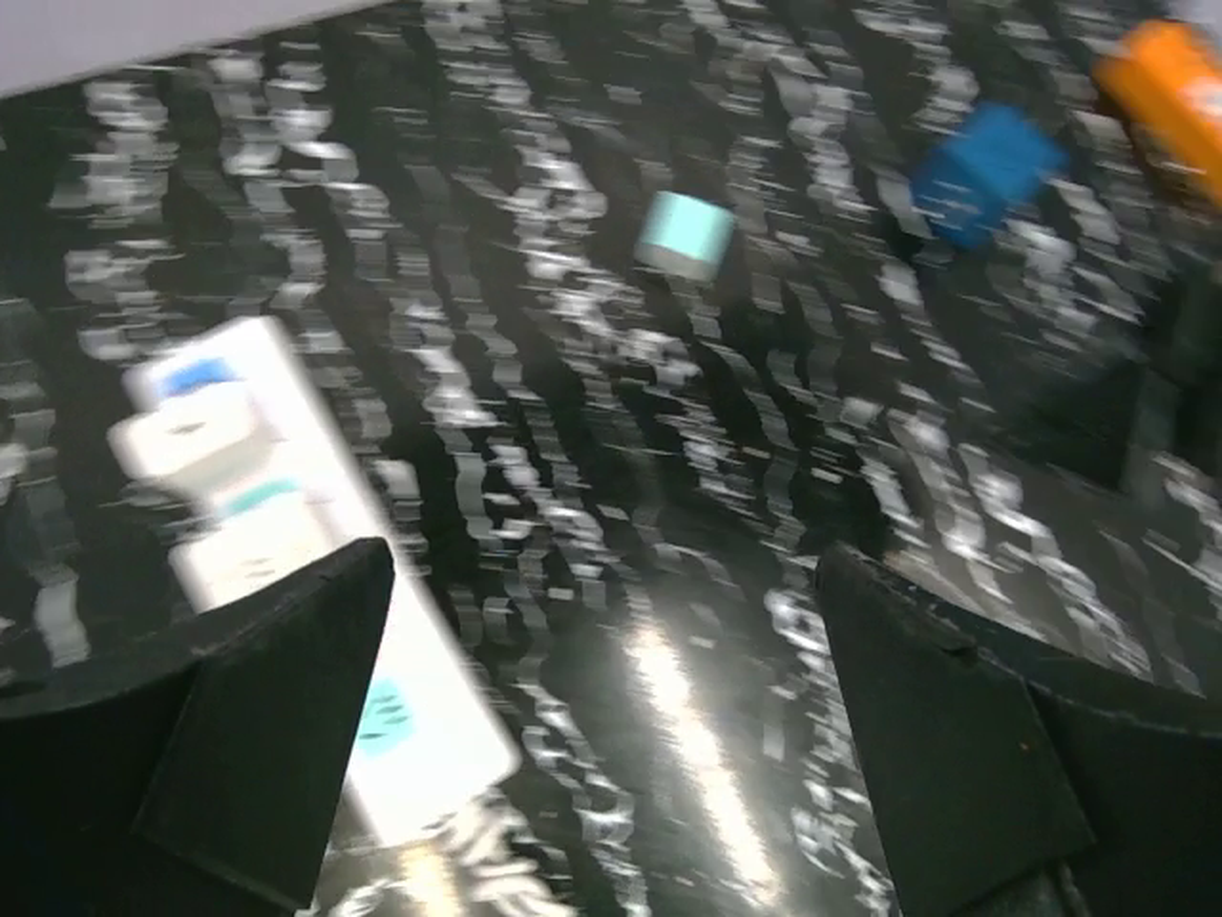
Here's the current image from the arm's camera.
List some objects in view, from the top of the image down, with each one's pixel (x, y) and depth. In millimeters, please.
1. orange object: [1163, 77]; 572 mm
2. blue cube: [967, 188]; 503 mm
3. light teal cube: [686, 237]; 486 mm
4. white block: [189, 444]; 359 mm
5. white block: [251, 551]; 346 mm
6. white rectangular tray: [455, 747]; 393 mm

